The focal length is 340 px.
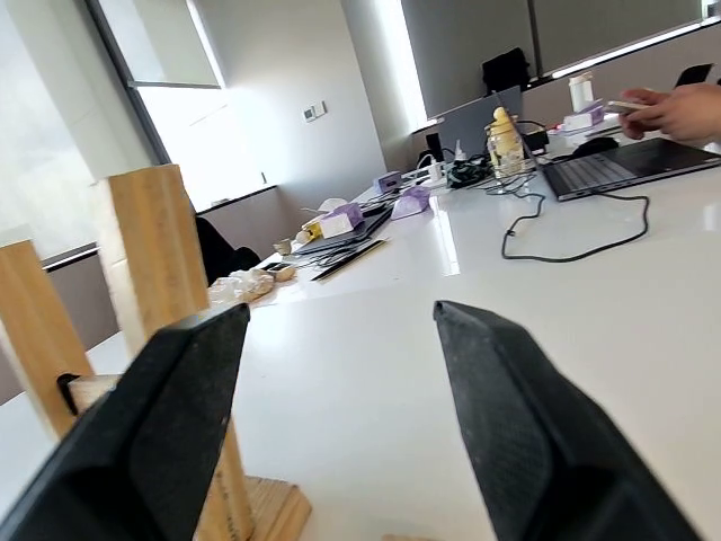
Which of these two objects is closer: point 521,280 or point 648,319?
point 648,319

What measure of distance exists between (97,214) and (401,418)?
0.804ft

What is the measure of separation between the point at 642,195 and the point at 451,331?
627 millimetres

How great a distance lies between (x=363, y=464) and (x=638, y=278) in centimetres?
32.4

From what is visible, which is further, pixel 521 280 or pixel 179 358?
pixel 521 280

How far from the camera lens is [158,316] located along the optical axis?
0.489 feet

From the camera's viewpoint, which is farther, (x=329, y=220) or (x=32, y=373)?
(x=329, y=220)

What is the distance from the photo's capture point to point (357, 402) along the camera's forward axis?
0.319m

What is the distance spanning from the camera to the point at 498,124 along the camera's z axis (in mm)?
933

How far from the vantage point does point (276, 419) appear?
0.339 m

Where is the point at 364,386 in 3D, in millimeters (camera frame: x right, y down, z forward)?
(14, 95, 338)

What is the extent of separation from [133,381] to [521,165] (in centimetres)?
109.4

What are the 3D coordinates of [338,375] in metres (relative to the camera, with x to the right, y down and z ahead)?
(-0.012, 0.093, 0.371)

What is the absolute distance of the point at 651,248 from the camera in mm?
383

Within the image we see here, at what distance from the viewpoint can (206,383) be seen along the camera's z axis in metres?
0.077

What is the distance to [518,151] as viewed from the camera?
37.29 inches

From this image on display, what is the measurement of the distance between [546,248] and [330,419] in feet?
1.237

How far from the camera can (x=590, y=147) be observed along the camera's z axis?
33.80 inches

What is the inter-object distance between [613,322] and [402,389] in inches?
7.57

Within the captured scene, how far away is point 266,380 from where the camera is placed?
1.365 ft

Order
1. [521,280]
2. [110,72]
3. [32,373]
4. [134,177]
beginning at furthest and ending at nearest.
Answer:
[110,72], [521,280], [32,373], [134,177]

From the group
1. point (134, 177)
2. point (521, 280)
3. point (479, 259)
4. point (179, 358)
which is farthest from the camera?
point (479, 259)

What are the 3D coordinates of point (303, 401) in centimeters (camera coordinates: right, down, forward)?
(-4.7, 11.4, 35.0)
